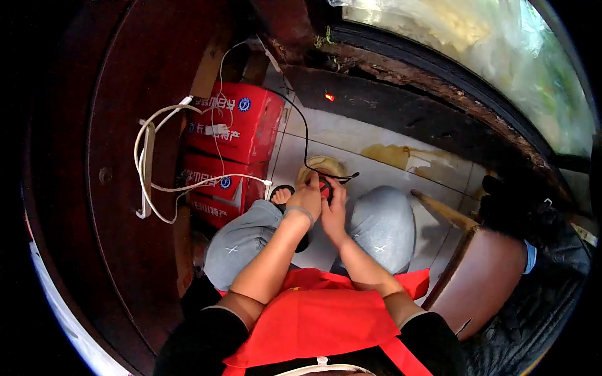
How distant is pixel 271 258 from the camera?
0.323 meters

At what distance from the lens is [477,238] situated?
9.78 inches

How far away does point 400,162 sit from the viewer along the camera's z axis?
695 millimetres

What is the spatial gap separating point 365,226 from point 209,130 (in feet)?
1.655

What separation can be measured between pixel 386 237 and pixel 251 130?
45.9 cm

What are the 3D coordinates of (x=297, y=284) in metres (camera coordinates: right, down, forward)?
(-0.033, 0.231, 0.375)

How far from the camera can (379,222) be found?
441 millimetres

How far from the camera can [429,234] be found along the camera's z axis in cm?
70.3

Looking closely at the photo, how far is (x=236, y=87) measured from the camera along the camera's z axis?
513mm

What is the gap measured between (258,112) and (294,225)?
342mm

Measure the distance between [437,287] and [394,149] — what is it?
0.501m

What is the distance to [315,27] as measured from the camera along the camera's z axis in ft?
0.730

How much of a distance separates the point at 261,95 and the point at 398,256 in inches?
22.29

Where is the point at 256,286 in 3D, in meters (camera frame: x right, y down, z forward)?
(-0.101, 0.194, 0.297)

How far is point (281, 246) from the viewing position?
333 mm

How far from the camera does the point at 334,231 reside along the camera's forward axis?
42.2 centimetres

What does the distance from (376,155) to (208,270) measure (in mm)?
623

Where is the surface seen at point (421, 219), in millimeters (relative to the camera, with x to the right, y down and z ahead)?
(444, 168, 687)
